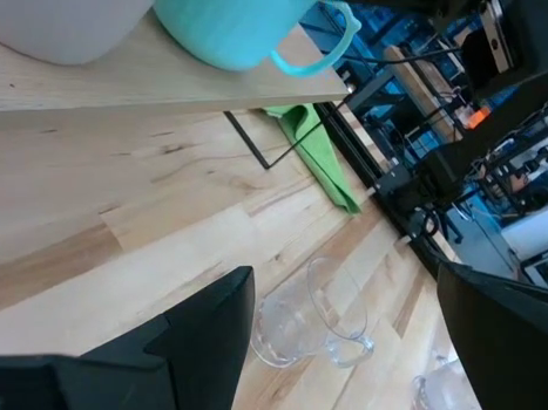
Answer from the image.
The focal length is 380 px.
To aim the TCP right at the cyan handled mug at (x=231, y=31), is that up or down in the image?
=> Up.
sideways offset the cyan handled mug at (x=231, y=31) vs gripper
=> 5.5 centimetres to the left.
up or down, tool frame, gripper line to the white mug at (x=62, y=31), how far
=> 7.2 centimetres up.
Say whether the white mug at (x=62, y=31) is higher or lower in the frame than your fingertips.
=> Higher.
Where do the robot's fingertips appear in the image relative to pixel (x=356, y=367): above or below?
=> Above.
